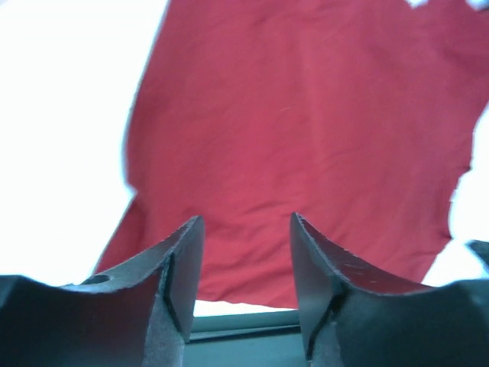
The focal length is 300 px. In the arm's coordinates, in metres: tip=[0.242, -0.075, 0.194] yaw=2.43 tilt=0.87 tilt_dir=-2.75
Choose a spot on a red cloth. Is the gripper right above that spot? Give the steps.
Red cloth: pixel (331, 111)
Going straight down, the gripper lands at: (164, 182)
Offset right in the picture ≈ 0.222 m
Offset up in the picture ≈ 0.081 m
Picture right, in the arm's axes = (cos(yaw), sin(yaw)) = (cos(2.43), sin(2.43)) = (-0.757, 0.653)
Picture up, in the arm's axes = (-sin(yaw), cos(yaw)) = (-0.653, -0.757)
Move = offset right · picture right + offset up · picture up = 0.222 · (-0.757, 0.653) + 0.081 · (-0.653, -0.757) = (-0.221, 0.084) m
Target = tip + move = (0.242, -0.075) + (-0.221, 0.084) = (0.021, 0.009) m
Distance to move = √((-0.221)² + 0.084²) = 0.236 m
Lined up (within 0.02 m)? 0.236 ≥ 0.02, so no
